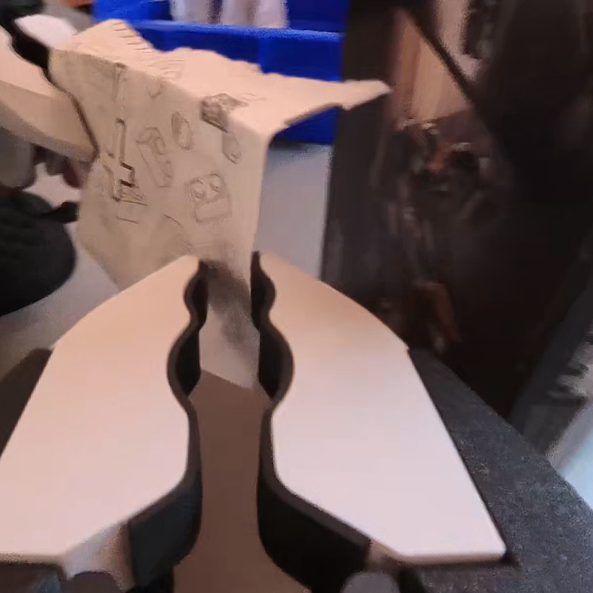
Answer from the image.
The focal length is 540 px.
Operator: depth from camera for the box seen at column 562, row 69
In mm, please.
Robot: 125
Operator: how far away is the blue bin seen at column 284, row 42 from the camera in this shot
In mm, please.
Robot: 398
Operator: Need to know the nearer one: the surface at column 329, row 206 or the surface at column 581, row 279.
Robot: surface at column 581, row 279
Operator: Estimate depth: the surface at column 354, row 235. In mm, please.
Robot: 251
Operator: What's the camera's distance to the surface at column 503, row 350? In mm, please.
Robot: 167
